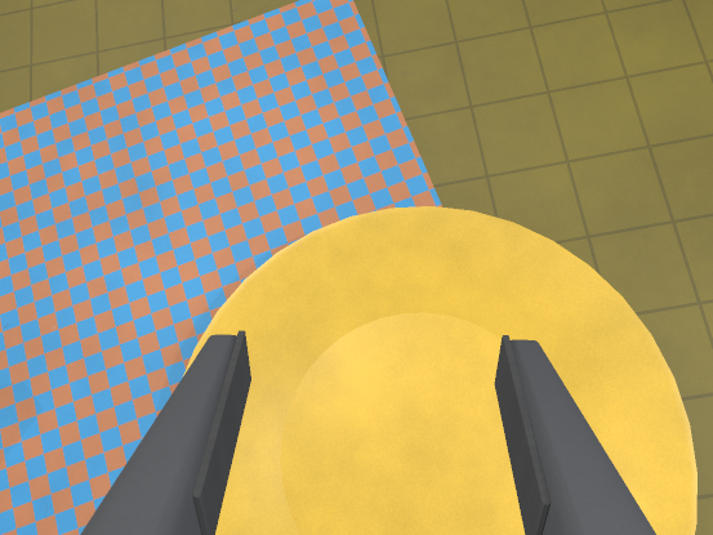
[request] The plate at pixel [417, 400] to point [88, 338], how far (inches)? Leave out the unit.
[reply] 6.3
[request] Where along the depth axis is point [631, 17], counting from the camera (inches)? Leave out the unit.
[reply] 12.9
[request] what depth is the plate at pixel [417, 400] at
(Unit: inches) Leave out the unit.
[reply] 11.1
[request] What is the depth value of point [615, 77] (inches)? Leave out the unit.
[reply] 12.6
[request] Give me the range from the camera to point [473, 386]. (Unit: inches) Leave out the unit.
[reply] 11.0
